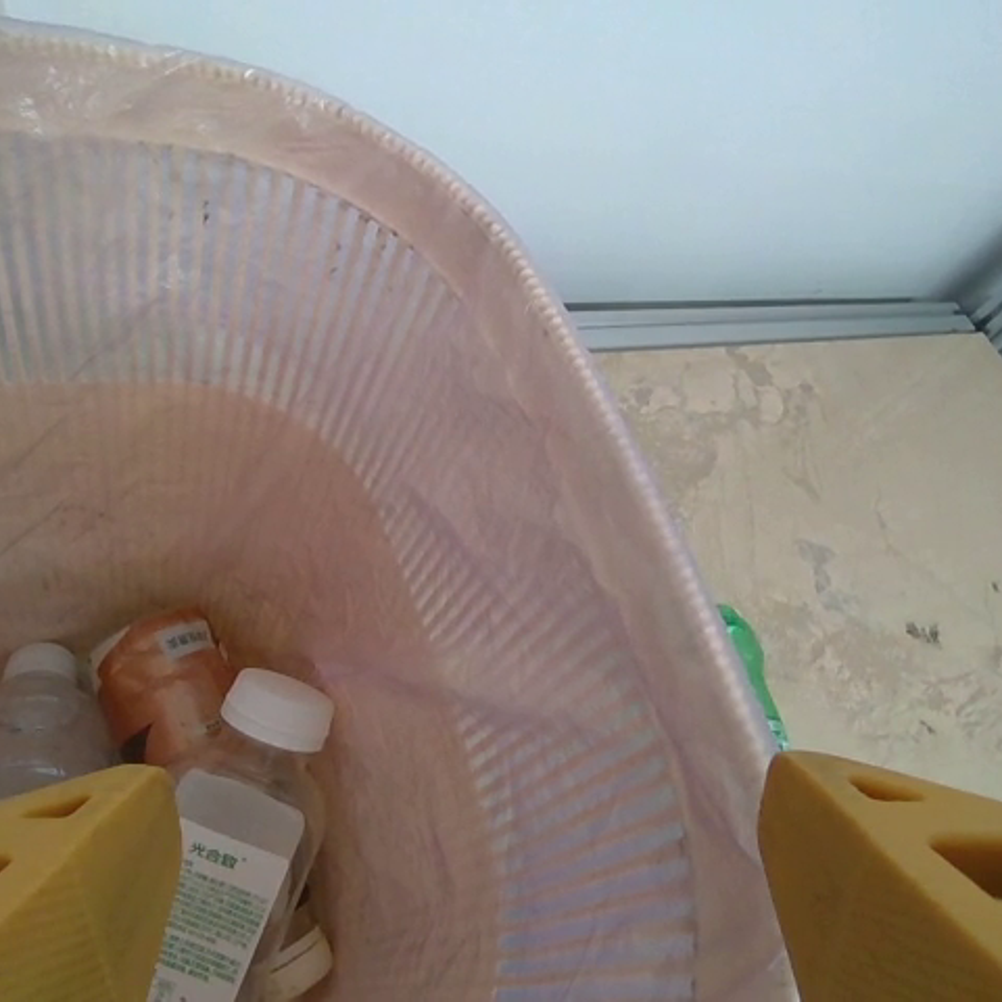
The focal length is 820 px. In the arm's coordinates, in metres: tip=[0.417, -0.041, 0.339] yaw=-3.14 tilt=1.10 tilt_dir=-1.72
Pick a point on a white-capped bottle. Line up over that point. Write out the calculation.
White-capped bottle: pixel (239, 836)
Where the gripper would land: (256, 979)
Error right in the image: about -0.015 m
Error up in the image: about 0.042 m
Image right, in the arm's axes = (cos(yaw), sin(yaw)) = (cos(-3.14), sin(-3.14)) = (-1.000, -0.002)
Image up, in the arm's axes = (-sin(yaw), cos(yaw)) = (0.002, -1.000)
Move = error right * image right + error up * image up = -0.015 * (-1.000, -0.002) + 0.042 * (0.002, -1.000) = (0.015, -0.042) m
Target = tip + move = (0.417, -0.041) + (0.015, -0.042) = (0.432, -0.083) m
Distance to move = sqrt(0.015^2 + (-0.042)^2) = 0.045 m
Lined up already (within 0.02 m)? 0.045 >= 0.02, so no
